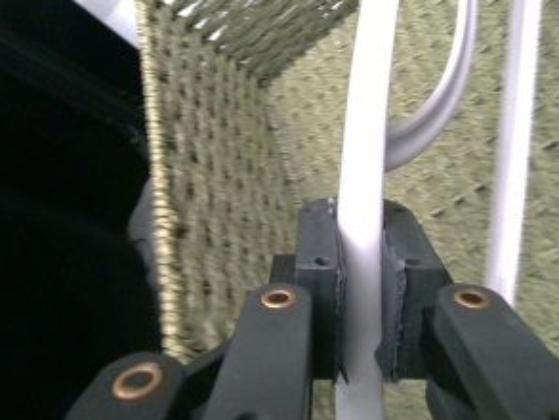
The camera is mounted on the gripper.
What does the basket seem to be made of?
Woven plant fibre or straw

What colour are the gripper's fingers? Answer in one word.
Black

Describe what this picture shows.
A black gripper is closed around a smooth white bar, with more curved and straight white pieces nearby, over a woven basket.

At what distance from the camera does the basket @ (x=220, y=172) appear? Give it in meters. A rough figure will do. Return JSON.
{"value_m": 0.22}

